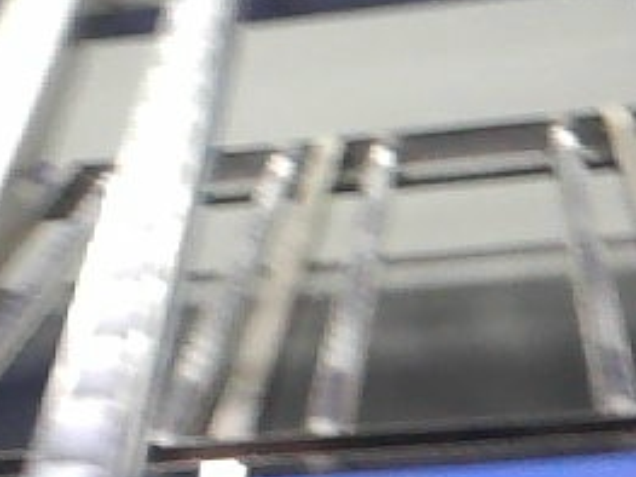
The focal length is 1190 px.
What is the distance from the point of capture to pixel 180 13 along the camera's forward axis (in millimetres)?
790

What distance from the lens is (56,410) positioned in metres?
0.490

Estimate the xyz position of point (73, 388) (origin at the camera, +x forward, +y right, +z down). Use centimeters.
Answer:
(50.0, -10.3, 6.3)

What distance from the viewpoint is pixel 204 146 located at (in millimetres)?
681

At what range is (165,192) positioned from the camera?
2.029ft

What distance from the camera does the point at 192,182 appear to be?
2.110 ft

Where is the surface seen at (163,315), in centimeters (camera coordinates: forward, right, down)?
(54.1, -7.1, 3.5)

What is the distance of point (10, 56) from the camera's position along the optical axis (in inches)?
28.52

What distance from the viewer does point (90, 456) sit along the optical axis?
46.3 centimetres

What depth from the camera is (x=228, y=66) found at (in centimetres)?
77.5

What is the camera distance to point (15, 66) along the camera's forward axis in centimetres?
71.6
